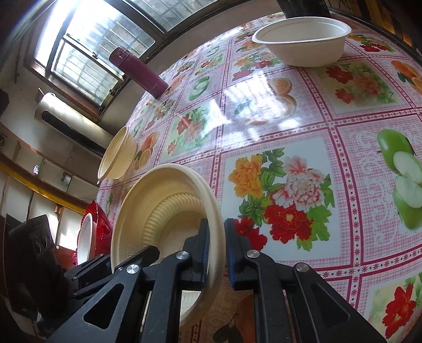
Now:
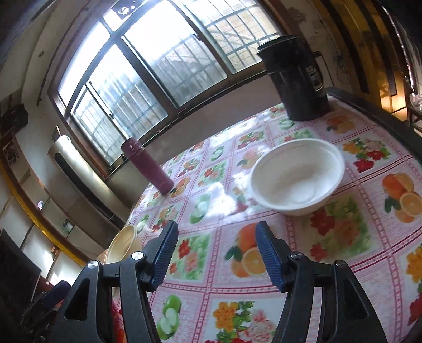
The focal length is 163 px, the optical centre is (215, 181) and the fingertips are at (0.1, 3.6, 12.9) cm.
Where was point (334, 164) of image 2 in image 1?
[340, 31]
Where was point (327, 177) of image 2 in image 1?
[334, 35]
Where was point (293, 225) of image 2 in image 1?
[308, 75]
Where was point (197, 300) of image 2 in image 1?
[205, 167]
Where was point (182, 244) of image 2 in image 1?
[181, 121]
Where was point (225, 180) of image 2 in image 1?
[225, 62]
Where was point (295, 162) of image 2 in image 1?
[300, 32]
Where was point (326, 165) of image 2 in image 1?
[332, 33]
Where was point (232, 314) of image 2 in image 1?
[257, 171]
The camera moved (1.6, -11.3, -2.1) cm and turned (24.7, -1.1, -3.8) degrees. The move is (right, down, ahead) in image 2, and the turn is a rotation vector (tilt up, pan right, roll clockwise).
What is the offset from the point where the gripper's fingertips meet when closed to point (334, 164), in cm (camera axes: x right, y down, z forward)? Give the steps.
Match in image 1: (340, 31)
Lens distortion: too large to triangulate
Estimated depth ≈ 18.6 cm
Right of the camera ≈ 17.1 cm
Down from the camera ≈ -2.5 cm
From the fingertips = (right, down, depth) − fingertips = (17.1, -2.5, 18.6) − (0.1, 3.6, 12.9) = (17.0, -6.1, 5.7) cm
Between the fingers? no
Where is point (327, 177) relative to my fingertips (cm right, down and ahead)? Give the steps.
Match in image 1: (334, 35)
Lens distortion: too large to triangulate
Estimated depth ≈ 20.8 cm
Right of the camera ≈ 17.3 cm
Down from the camera ≈ -0.6 cm
From the fingertips = (right, down, depth) − fingertips = (17.3, -0.6, 20.8) − (0.1, 3.6, 12.9) = (17.2, -4.2, 7.9) cm
Between the fingers? no
